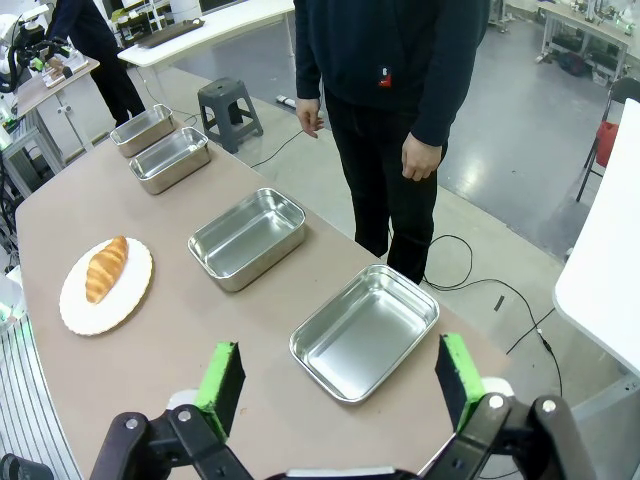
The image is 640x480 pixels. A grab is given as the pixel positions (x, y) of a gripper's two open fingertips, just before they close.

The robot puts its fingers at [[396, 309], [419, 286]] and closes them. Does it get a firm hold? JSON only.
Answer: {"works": true}

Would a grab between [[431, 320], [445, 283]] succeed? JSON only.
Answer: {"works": false, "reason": "finger_hits_object"}

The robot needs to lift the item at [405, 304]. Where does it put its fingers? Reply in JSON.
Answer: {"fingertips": [[387, 356], [416, 372]]}

